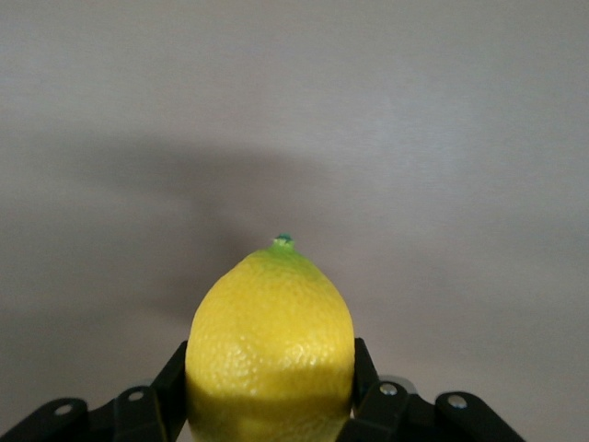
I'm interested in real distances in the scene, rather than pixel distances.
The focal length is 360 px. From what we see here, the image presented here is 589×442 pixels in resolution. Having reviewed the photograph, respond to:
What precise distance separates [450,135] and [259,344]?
203 millimetres

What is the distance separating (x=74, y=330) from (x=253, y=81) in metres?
0.234

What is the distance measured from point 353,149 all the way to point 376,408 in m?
0.179

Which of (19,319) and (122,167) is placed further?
(19,319)

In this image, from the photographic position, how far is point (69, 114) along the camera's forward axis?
0.248 metres

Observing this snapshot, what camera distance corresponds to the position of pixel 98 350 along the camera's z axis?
11.01 inches

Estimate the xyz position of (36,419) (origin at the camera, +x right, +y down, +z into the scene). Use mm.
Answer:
(-73, 55, 99)

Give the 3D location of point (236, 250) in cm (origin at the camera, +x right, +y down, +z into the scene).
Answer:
(-4.5, 2.0, 26.2)

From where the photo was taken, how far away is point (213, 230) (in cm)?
26.0

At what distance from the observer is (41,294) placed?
0.895ft

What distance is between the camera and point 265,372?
0.106 metres

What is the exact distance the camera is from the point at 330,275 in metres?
0.263

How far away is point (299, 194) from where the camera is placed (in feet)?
0.831

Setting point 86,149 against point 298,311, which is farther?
point 86,149

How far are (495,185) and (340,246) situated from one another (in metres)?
0.117

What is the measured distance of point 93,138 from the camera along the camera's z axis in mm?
251

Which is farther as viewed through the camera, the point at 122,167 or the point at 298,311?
the point at 122,167
